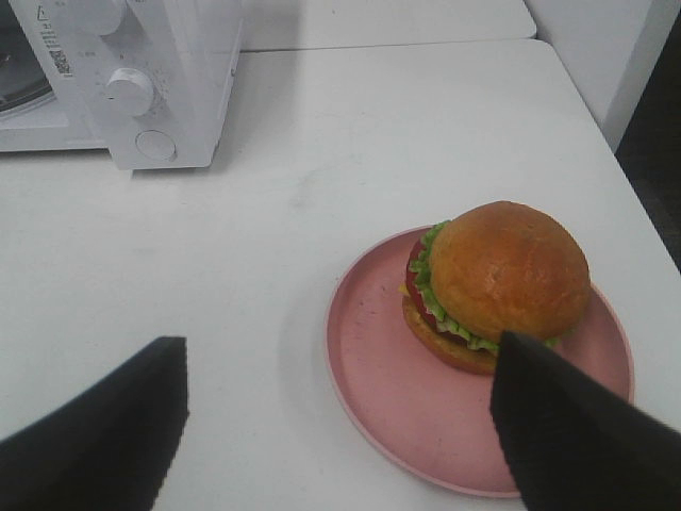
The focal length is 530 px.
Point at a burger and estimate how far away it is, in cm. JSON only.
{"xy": [498, 285], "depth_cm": 32.3}
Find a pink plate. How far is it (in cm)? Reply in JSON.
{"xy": [374, 373], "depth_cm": 38.3}
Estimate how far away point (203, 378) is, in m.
0.39
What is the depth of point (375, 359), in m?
0.39
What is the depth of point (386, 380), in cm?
37.9
